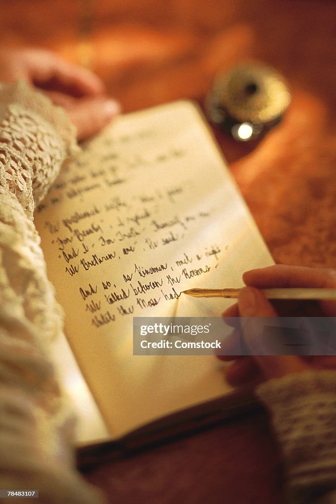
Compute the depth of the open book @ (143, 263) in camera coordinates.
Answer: The camera sees the open book @ (143, 263) at a depth of 27.7cm.
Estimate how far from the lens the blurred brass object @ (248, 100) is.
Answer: The camera sees the blurred brass object @ (248, 100) at a depth of 32.1cm.
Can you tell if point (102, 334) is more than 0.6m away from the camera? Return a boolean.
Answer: False
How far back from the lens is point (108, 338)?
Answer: The depth of point (108, 338) is 25.6cm.
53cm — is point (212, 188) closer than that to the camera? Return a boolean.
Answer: True
